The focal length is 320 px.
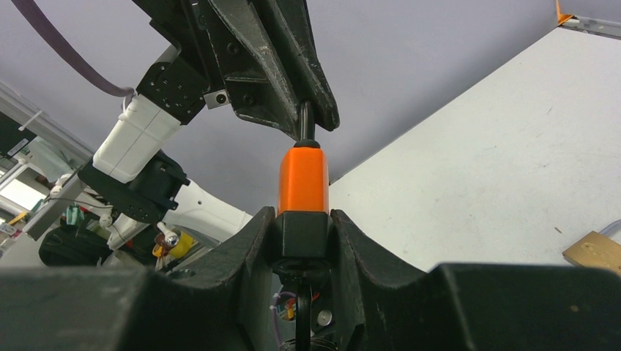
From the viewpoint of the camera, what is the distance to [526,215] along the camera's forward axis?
1.638 ft

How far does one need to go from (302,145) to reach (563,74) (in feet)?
2.41

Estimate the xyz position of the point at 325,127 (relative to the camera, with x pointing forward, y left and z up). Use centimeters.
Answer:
(14.1, -0.8, 2.1)

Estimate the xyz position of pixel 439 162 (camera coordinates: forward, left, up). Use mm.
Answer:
(668, -275, 26)

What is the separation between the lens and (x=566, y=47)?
0.66 m

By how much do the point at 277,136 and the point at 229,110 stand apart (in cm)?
12.7

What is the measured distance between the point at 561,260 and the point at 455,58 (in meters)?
0.51

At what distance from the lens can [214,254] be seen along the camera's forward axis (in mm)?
89

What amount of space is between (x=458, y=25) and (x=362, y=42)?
9.00 inches

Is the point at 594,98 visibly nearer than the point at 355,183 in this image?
Yes

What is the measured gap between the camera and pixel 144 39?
582 millimetres

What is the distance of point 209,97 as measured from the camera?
0.20 m

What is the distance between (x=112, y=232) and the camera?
1.36 m

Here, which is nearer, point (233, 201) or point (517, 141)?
point (517, 141)

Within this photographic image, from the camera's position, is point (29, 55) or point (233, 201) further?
point (233, 201)

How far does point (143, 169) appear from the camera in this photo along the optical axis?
452 millimetres

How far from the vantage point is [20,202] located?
2433mm

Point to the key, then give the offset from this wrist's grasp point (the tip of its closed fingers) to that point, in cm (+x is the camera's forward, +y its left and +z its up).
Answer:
[302,311], offset (-3.8, -0.1, -2.9)
